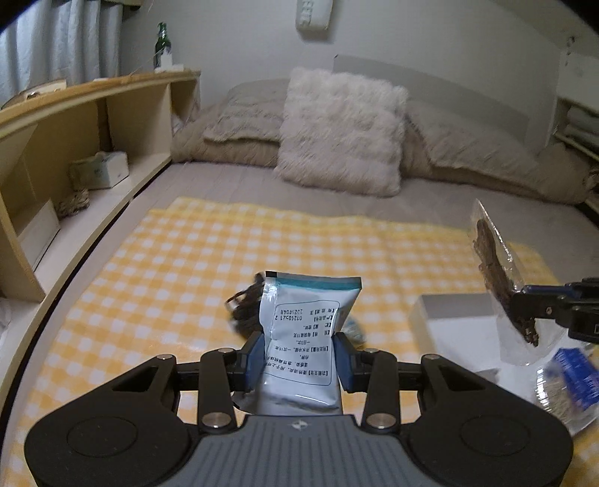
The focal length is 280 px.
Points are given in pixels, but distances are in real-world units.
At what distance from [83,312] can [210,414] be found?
372 mm

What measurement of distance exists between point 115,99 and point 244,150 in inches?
19.92

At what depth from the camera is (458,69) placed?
0.878m

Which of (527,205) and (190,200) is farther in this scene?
(527,205)

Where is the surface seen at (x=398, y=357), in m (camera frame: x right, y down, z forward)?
(0.133, 0.110, 0.343)

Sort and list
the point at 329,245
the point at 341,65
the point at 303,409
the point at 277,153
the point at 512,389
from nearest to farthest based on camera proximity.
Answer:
the point at 303,409 < the point at 512,389 < the point at 329,245 < the point at 277,153 < the point at 341,65

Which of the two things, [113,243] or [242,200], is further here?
[242,200]

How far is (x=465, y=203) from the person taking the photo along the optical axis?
2.518 ft

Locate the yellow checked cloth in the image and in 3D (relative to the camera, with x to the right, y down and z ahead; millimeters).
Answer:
[187,270], at (-177, -6, 423)

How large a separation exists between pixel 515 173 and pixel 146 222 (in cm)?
129.2

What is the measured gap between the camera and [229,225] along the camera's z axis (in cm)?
53.9

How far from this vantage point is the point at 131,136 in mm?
739

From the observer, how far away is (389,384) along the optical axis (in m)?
0.077

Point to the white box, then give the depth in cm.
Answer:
(457,318), 39.3 cm

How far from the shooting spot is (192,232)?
50.3 cm

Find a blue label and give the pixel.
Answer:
(580,377)

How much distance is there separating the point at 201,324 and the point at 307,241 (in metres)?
0.269

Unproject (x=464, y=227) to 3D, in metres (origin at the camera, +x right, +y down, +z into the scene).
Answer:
(0.434, -0.123, 0.635)

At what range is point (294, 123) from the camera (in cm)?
69.0

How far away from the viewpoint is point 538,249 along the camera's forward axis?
0.591 meters
